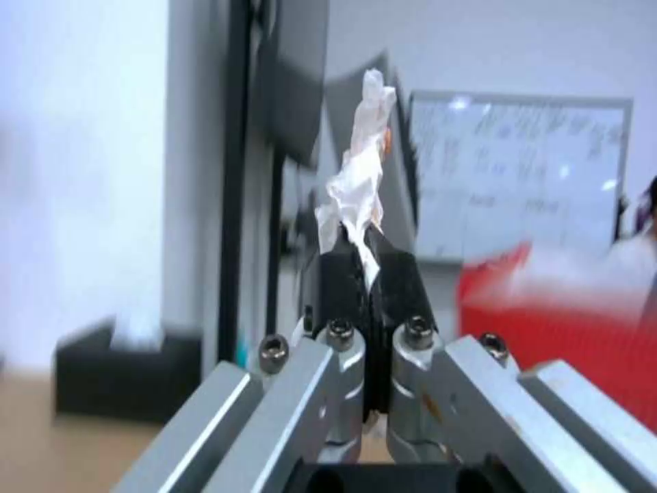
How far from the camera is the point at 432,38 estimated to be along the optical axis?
258.3 centimetres

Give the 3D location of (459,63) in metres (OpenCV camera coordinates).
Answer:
(1.009, -1.060, 2.601)

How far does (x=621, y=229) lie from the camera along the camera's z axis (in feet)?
8.891

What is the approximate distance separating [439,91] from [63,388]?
268.6cm

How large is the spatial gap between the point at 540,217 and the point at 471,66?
1.095 metres

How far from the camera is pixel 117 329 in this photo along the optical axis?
60.3 centimetres

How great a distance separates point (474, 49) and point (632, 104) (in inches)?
51.32

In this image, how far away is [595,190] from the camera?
2.729 meters

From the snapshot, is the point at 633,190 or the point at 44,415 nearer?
the point at 44,415

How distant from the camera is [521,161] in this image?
2700 mm

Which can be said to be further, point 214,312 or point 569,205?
point 569,205

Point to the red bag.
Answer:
[568,329]

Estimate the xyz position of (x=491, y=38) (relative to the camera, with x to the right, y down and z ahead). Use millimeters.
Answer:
(1245, -1195, 2576)

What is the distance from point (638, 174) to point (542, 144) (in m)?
0.806

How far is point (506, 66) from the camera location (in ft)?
8.528

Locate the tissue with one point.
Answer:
[357, 179]

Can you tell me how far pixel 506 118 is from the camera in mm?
2657

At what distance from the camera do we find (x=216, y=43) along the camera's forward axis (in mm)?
821

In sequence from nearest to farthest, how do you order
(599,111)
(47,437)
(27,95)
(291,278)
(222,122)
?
(47,437), (27,95), (222,122), (291,278), (599,111)
